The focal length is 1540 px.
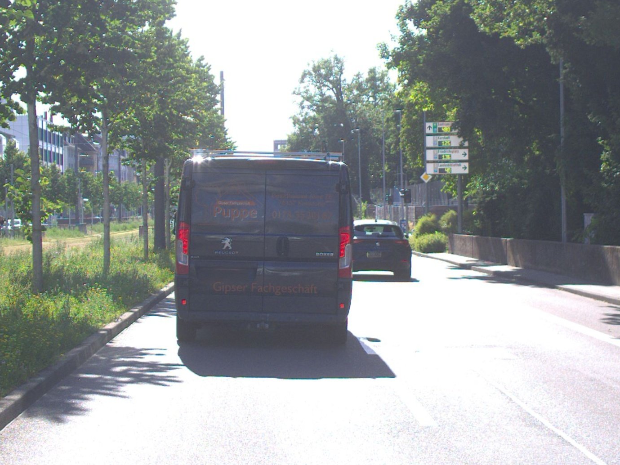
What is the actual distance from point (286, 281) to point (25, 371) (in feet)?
15.3

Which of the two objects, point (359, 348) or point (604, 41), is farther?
point (604, 41)

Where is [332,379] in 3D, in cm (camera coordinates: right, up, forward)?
(21, -135, 1424)

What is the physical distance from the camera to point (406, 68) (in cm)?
5916

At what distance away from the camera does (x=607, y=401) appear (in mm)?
13000

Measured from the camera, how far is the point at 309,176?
16849 mm

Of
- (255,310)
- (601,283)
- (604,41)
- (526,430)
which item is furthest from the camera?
(604,41)

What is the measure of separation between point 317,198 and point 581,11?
20.0 metres

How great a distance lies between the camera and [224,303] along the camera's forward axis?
16823mm

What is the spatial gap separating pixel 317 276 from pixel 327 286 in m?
0.16

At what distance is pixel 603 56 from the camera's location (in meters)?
36.3

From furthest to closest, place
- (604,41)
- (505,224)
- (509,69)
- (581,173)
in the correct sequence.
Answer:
(505,224) → (509,69) → (581,173) → (604,41)

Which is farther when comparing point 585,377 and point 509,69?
point 509,69

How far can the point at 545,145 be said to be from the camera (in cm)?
5366

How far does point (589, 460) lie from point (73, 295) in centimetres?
1298

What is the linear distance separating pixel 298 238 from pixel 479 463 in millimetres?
7466

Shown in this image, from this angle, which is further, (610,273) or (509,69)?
(509,69)

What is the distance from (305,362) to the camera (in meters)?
15.9

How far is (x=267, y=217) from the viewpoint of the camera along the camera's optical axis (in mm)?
16809

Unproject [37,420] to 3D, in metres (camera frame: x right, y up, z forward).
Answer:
(-2.01, -1.37, 11.29)

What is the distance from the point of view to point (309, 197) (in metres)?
16.8

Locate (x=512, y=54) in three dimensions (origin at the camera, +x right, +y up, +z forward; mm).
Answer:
(5675, 4954, 43356)

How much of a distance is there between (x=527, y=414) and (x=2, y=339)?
15.7ft
